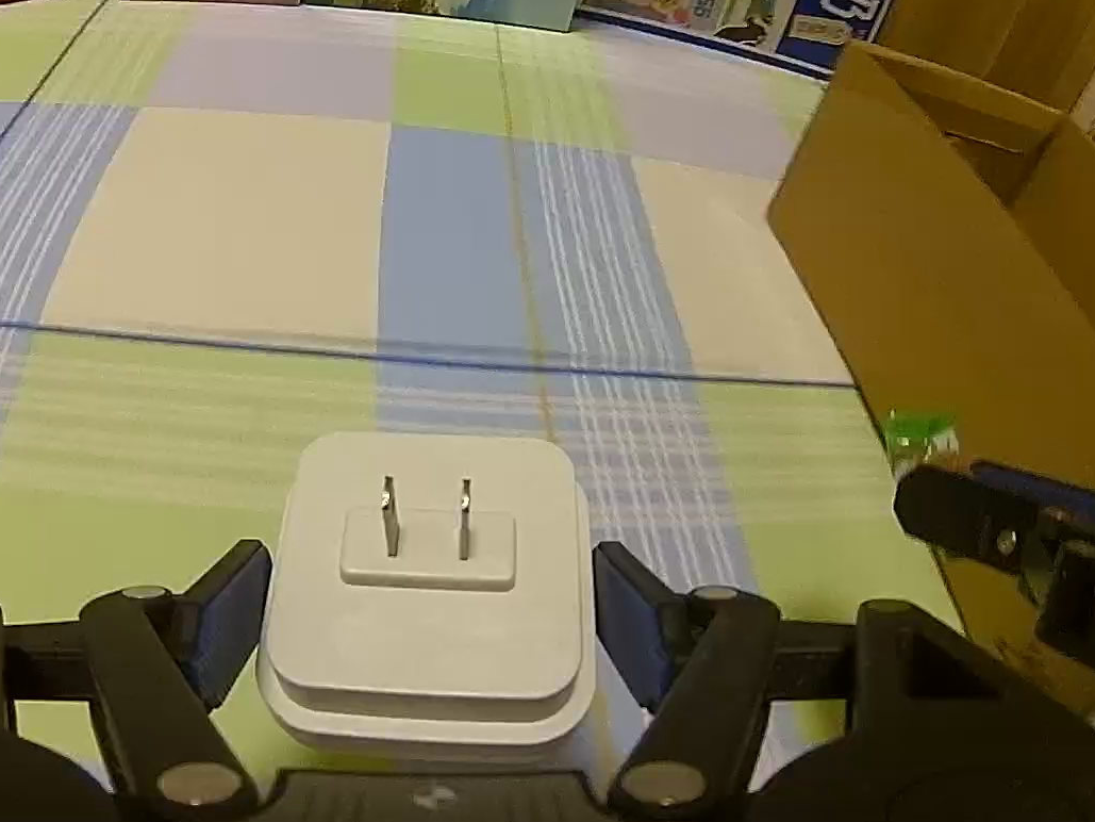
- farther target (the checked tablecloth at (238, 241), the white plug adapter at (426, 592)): checked tablecloth
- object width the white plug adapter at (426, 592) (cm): 5.5
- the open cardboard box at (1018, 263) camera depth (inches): 9.9
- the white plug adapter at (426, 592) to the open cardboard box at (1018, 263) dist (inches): 10.8
